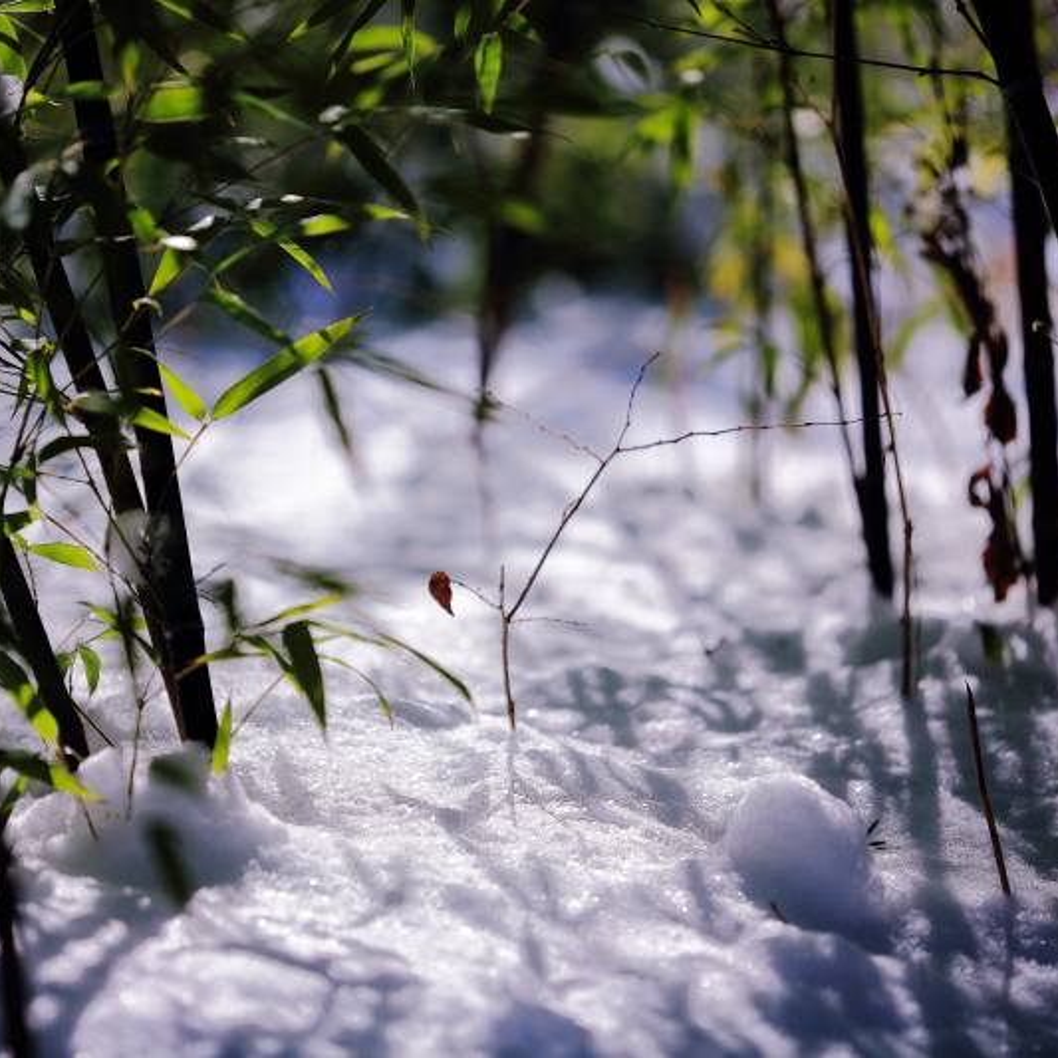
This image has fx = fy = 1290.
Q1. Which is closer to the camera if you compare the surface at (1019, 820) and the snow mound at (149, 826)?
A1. The snow mound at (149, 826) is closest.

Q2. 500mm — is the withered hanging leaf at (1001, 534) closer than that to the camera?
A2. no

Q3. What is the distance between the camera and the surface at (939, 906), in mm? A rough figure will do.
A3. It's about 747mm away.

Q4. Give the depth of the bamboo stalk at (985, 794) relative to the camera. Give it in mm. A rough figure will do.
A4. Looks like 721mm.

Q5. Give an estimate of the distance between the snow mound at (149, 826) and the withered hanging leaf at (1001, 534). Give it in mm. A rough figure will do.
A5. It's about 689mm.

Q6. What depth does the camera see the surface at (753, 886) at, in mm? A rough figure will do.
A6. Looks like 751mm.

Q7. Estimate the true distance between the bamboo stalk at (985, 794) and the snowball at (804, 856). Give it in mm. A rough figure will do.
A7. Looks like 107mm.

